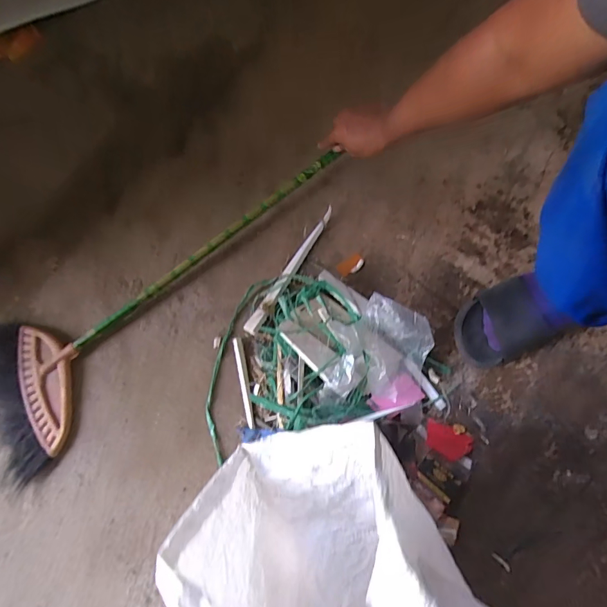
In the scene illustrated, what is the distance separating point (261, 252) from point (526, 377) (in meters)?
0.497

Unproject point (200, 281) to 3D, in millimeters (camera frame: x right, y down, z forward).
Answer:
(-188, -40, 709)

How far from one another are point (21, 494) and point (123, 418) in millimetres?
183

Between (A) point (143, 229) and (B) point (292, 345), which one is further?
(A) point (143, 229)

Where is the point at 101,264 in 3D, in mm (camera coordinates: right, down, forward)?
(-377, -73, 722)

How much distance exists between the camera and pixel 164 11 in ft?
2.606

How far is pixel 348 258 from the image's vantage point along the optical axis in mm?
712

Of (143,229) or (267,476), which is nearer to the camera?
(267,476)

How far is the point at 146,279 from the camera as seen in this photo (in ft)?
2.337

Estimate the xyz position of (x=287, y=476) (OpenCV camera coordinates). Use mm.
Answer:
(-22, 231, 517)

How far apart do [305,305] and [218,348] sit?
17.0cm

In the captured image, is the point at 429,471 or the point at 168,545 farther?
the point at 429,471

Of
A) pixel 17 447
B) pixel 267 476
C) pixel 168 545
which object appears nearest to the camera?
pixel 168 545

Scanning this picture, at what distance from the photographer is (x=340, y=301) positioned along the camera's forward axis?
2.204ft

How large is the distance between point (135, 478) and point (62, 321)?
0.304 m

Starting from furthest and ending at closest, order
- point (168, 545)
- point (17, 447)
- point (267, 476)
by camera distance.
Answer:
point (17, 447), point (267, 476), point (168, 545)

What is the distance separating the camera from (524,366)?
63.6cm

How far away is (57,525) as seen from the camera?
1.946 feet

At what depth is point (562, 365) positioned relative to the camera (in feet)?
2.082

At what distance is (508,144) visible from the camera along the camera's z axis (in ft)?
2.490

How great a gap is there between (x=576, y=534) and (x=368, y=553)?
31.4 cm

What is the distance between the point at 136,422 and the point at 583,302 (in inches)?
26.00

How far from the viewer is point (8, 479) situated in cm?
60.8
